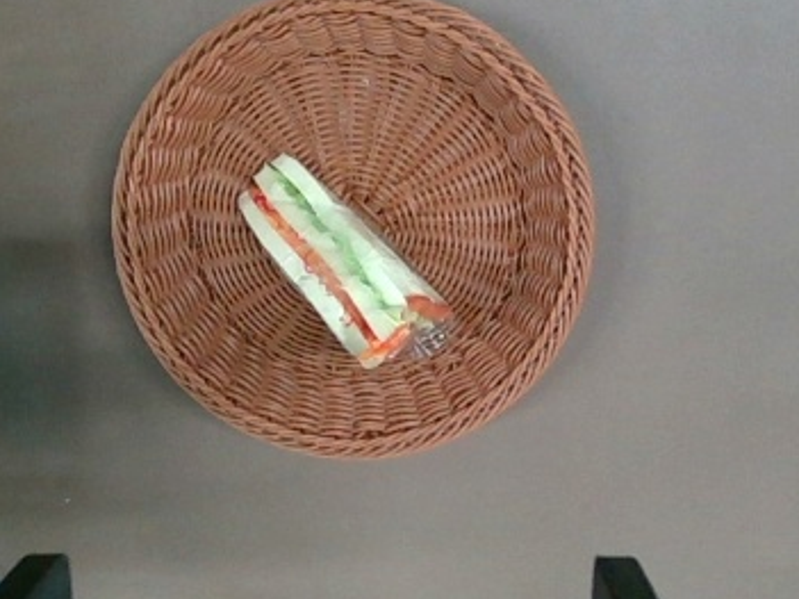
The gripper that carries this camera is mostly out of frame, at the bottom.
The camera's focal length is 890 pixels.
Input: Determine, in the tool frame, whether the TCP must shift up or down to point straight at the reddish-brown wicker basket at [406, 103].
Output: up
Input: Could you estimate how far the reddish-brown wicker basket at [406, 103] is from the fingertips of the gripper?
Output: 426 mm
